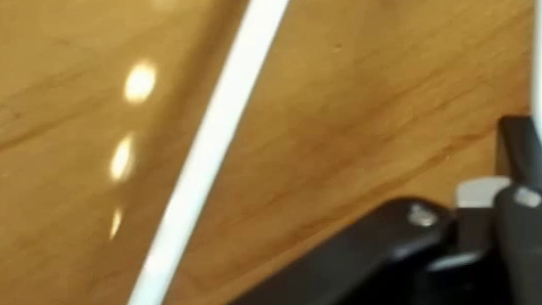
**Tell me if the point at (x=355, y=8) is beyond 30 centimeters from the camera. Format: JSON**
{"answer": false}

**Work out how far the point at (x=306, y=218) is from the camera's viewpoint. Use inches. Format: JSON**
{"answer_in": 10}

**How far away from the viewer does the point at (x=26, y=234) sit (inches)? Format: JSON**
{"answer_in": 9}

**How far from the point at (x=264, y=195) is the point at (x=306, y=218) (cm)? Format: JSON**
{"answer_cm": 2}

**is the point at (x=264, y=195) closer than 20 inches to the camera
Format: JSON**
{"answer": true}

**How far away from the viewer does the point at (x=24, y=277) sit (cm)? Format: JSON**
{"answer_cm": 24}

